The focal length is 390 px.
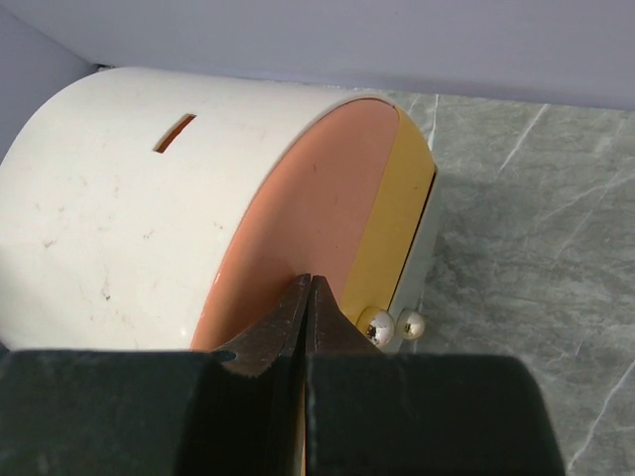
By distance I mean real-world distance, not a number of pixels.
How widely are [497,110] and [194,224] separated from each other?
11.89 inches

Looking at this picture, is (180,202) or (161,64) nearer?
(180,202)

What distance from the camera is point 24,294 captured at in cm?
16.9

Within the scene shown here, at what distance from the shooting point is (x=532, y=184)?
0.317 meters

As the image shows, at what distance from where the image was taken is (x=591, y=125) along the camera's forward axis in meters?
0.305

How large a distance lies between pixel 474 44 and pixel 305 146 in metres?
0.223

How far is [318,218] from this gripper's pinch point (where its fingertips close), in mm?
26

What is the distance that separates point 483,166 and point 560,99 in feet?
0.254

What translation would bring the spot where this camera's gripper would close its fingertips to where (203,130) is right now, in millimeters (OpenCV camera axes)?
(-42, -60, 4)

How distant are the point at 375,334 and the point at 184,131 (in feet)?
0.484

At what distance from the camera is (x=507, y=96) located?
0.334 meters

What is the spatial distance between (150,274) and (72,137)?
0.093 m

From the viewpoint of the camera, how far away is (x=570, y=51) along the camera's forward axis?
26.5cm

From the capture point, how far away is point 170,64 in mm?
531

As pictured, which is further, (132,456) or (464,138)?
(464,138)

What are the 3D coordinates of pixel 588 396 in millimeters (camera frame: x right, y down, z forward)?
(192, 117, 281)

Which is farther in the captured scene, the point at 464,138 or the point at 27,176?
the point at 464,138

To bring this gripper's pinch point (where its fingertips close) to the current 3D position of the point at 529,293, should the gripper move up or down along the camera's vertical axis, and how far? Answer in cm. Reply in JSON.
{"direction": "down", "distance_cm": 2.7}

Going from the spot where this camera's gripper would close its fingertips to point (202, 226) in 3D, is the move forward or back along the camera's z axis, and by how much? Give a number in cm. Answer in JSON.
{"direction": "back", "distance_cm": 1.8}

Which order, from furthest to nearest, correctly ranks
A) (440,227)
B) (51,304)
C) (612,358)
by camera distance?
1. (440,227)
2. (612,358)
3. (51,304)

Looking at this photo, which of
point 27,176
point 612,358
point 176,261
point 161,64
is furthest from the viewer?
point 161,64

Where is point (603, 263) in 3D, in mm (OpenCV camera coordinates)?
(209, 20, 289)

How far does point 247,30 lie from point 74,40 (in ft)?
1.167

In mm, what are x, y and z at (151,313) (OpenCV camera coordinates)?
(-58, 26, 130)

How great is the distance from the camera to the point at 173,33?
0.433 m

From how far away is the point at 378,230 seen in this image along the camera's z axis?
207mm

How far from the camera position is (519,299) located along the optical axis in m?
0.309
